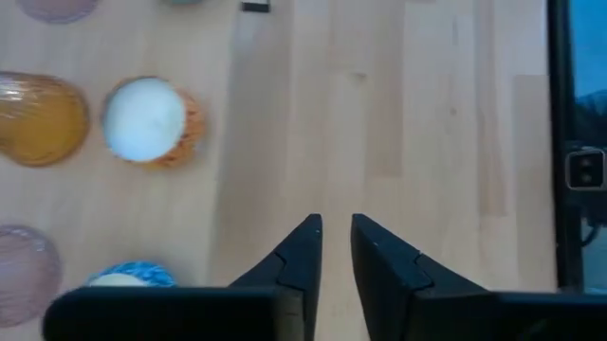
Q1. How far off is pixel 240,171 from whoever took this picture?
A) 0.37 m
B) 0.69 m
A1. A

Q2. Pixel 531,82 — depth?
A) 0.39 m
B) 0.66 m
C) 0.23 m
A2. A

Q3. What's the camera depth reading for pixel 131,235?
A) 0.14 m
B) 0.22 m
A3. B

